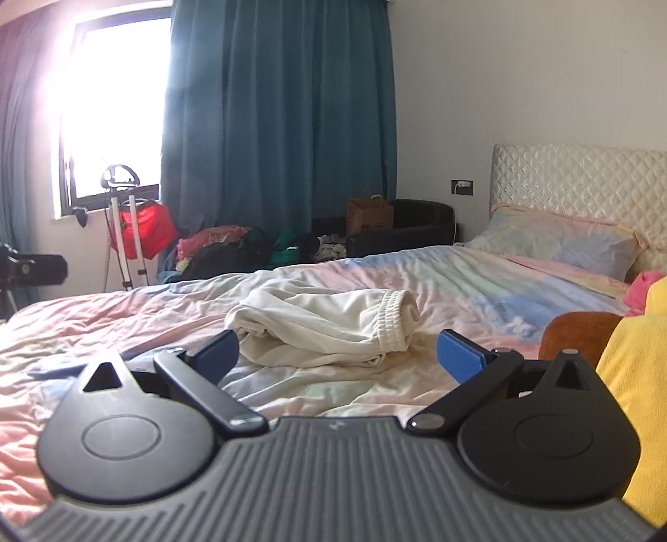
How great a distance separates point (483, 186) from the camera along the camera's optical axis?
4.855 feet

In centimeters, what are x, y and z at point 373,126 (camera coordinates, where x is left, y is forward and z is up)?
(-22.7, 199.3, 92.0)

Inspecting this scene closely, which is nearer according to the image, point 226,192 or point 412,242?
point 412,242

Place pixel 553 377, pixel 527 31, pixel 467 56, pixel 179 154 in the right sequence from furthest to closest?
pixel 179 154 → pixel 467 56 → pixel 527 31 → pixel 553 377

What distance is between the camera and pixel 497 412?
2.16 inches

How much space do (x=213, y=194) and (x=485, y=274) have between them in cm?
150.2

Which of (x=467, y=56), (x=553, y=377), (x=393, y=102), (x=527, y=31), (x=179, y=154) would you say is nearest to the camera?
(x=553, y=377)

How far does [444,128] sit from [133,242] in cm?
182.5

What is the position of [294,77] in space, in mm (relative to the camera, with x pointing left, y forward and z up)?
(292, 1709, 1152)

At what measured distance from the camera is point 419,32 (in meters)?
1.583

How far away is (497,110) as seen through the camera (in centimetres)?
127.2

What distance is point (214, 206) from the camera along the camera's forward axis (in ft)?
5.561

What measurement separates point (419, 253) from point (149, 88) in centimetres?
190.7

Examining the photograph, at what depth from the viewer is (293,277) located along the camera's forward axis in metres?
0.862

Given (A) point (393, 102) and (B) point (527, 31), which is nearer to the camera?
(B) point (527, 31)

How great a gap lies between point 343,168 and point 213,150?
2.777ft

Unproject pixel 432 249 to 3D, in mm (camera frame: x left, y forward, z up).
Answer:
(-342, 1119, 39)

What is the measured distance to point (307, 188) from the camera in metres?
1.895

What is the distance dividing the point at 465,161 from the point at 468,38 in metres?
0.733

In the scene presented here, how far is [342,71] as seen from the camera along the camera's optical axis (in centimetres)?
181.5

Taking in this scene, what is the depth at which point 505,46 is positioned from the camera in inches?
43.53

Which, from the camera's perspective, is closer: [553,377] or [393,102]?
[553,377]

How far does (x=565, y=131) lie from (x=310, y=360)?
1.319 meters
